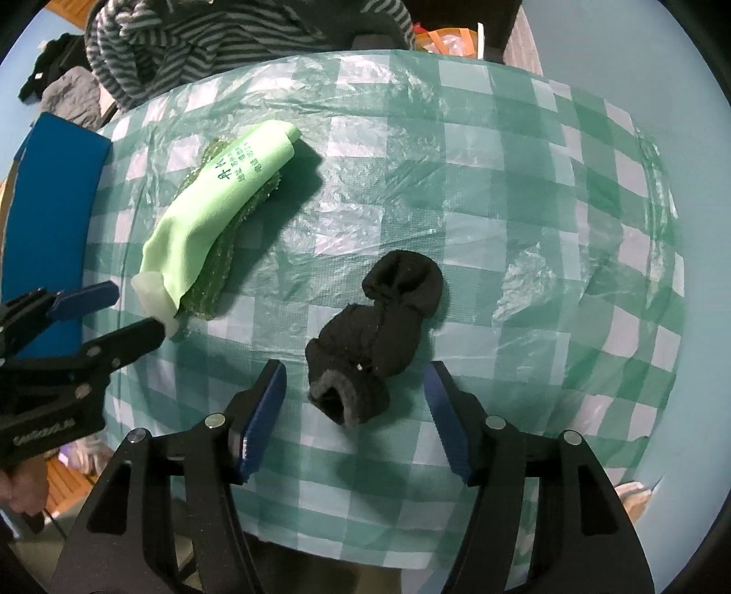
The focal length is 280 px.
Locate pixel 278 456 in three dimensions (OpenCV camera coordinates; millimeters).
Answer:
(-49, 105, 160)

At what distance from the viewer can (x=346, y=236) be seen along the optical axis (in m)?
0.15

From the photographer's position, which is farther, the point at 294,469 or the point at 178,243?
the point at 294,469

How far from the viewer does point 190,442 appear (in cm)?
6.5

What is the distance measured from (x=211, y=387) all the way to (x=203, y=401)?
0.02m

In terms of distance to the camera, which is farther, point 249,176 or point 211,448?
point 249,176

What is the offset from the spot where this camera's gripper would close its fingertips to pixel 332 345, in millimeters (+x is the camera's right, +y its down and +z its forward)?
(-11, -13, 4)

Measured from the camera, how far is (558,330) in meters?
0.13

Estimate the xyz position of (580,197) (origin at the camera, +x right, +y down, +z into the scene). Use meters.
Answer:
(0.139, -0.061, 0.124)

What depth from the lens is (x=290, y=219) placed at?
156mm

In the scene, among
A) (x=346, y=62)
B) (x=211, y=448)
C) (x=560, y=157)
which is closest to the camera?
(x=211, y=448)

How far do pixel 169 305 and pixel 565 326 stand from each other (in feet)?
0.78

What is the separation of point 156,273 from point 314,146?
0.13 meters

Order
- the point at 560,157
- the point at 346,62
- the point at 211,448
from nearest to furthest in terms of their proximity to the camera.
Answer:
the point at 211,448
the point at 560,157
the point at 346,62

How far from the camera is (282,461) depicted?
0.522 feet

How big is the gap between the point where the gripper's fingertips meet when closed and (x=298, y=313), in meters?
0.05

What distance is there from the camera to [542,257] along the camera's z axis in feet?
0.43

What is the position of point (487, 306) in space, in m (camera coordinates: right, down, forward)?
(0.070, 0.006, 0.137)

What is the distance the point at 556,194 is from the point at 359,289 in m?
0.13

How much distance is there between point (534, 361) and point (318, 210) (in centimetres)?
14.8

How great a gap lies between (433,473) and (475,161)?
0.610 ft

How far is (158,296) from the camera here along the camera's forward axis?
14.3 centimetres

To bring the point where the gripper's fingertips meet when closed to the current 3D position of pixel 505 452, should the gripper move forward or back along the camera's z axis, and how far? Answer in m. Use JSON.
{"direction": "back", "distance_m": 0.071}

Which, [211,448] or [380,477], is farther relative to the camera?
[380,477]

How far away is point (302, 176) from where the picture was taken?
0.15 metres

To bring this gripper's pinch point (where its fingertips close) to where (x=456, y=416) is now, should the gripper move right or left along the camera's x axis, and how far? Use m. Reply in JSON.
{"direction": "right", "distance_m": 0.030}

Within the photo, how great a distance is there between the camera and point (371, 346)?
128 mm
